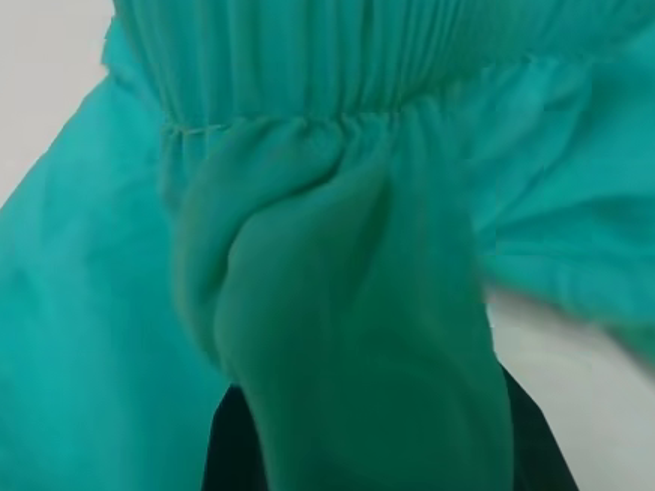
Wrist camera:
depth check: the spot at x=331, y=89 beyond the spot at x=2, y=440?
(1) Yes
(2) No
(2) No
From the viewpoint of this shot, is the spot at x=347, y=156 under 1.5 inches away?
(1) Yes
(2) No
(2) No
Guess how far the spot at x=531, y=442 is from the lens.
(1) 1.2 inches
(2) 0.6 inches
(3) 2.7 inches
(3) 2.7 inches
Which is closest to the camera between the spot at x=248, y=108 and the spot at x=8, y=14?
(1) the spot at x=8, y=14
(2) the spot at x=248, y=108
(2) the spot at x=248, y=108
